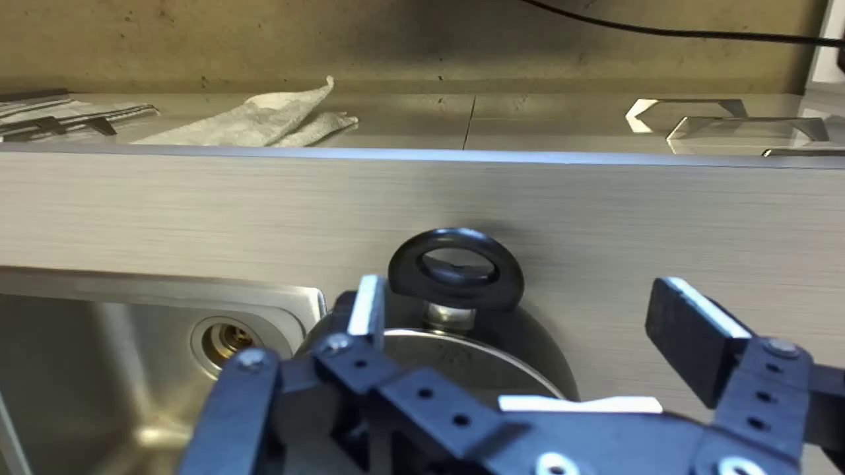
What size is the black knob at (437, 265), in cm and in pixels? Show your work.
Actual size: about 7.8 cm
Endpoints: (389, 262), (521, 272)
Size in the image = sqrt((521 - 389)^2 + (272 - 262)^2) = 132 px
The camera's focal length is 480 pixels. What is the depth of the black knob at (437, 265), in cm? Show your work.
Distance from the camera = focal length * actual size / size in the image = 480 * 7.8 / 132 = 28.4 cm
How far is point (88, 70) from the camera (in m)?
1.24
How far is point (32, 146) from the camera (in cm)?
42.3
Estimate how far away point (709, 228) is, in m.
0.36
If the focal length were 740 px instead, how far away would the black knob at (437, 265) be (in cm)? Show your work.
Distance from the camera = focal length * actual size / size in the image = 740 * 7.8 / 132 = 43.7 cm
